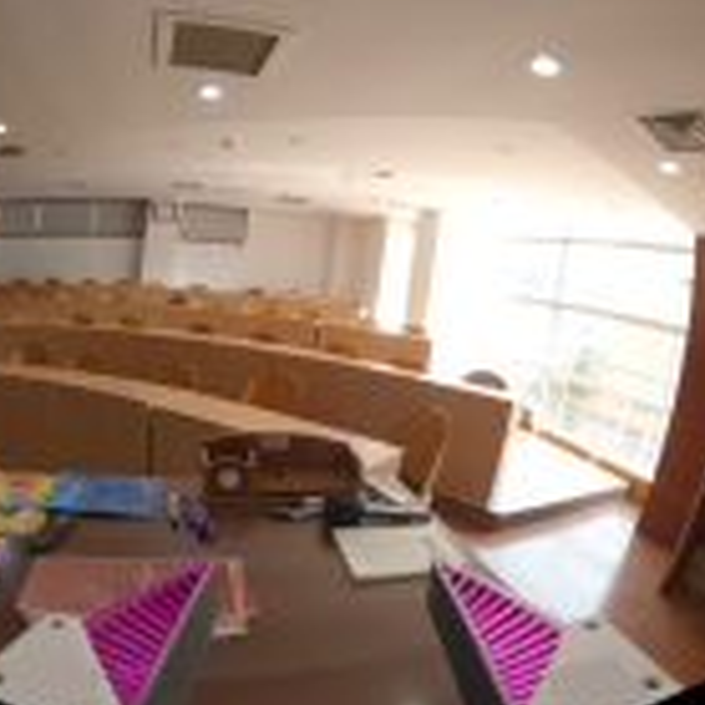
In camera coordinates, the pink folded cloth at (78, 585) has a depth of 0.55 metres.
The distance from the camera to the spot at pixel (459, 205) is 5.24 metres.
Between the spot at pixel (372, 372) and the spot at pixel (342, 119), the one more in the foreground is the spot at pixel (342, 119).
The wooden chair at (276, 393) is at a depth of 3.05 metres.
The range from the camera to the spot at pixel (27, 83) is 1.38 metres.
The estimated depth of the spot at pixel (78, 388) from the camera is 2.17 metres.
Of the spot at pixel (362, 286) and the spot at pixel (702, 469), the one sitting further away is the spot at pixel (362, 286).
